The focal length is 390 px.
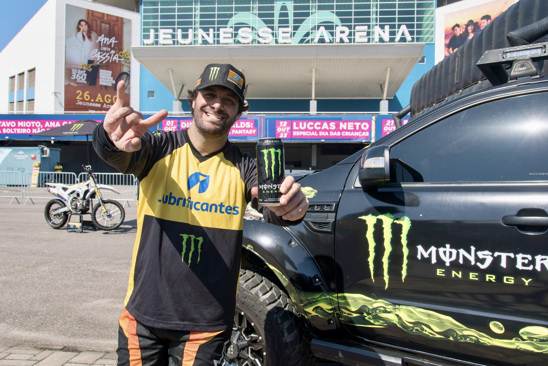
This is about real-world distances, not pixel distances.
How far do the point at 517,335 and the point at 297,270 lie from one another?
109cm

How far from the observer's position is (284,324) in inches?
89.0

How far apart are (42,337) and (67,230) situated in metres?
5.55

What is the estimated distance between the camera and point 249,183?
71.8 inches

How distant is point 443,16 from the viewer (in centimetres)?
2863

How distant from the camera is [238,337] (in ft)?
7.71

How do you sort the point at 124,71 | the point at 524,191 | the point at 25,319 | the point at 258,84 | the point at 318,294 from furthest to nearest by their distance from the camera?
the point at 124,71, the point at 258,84, the point at 25,319, the point at 318,294, the point at 524,191

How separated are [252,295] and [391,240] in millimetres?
864

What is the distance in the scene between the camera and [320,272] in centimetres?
228

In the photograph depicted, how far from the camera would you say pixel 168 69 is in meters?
22.2

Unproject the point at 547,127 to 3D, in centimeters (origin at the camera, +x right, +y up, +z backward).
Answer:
(133, 27, -191)

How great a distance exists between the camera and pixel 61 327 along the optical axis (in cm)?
359

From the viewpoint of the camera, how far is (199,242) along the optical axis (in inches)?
66.9

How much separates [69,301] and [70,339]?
986 millimetres

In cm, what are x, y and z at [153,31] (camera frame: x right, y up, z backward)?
(-948, 1189, -3038)

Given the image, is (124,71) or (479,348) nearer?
(479,348)

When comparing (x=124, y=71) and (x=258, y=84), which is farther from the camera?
(x=124, y=71)

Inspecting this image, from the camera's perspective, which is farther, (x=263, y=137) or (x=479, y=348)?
(x=479, y=348)

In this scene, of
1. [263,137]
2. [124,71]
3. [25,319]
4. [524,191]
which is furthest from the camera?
[124,71]

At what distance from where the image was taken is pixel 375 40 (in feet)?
94.5

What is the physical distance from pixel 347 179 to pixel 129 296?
1.34m

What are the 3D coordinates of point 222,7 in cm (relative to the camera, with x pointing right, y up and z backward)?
(-402, 1361, -3003)

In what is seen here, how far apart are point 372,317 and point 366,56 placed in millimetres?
19969
